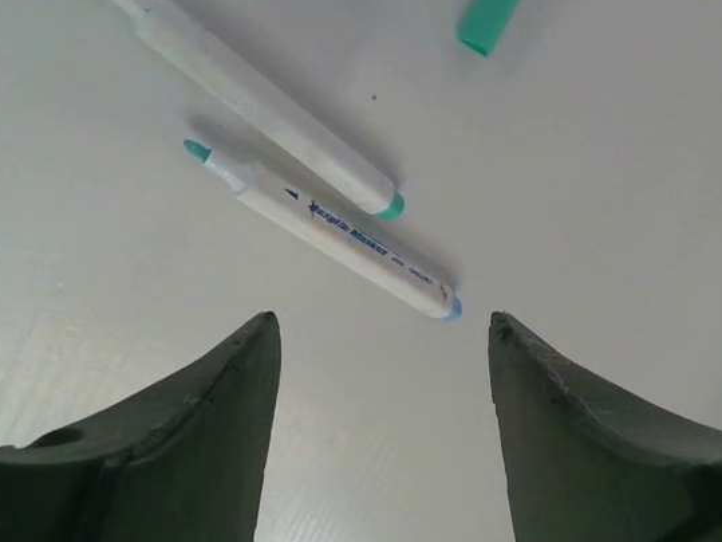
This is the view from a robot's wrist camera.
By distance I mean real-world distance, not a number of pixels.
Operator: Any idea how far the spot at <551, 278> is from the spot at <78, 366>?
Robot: 17.5 centimeters.
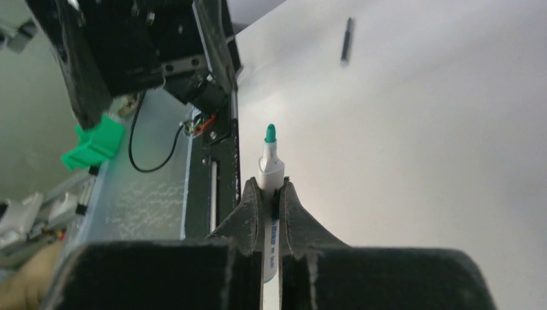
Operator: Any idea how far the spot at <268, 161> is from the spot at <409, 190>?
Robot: 25.8 centimeters.
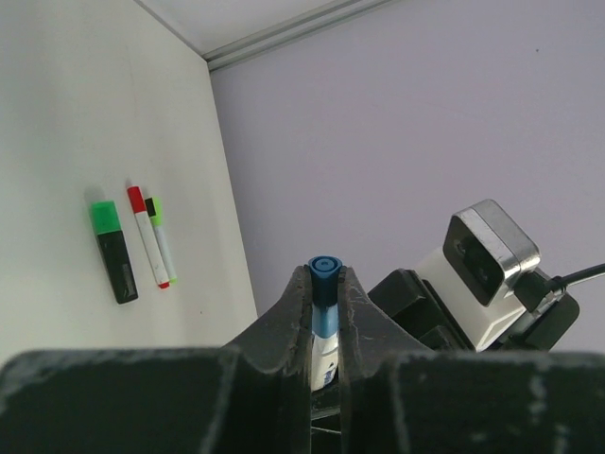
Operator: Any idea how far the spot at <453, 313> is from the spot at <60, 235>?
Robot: 34.4 centimeters.
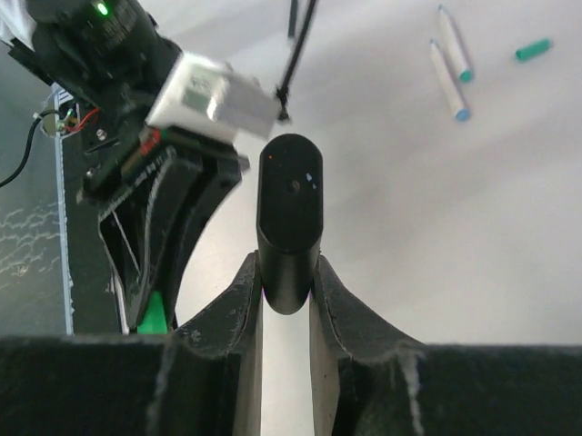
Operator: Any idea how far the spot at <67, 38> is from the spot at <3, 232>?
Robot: 40.2 centimeters.
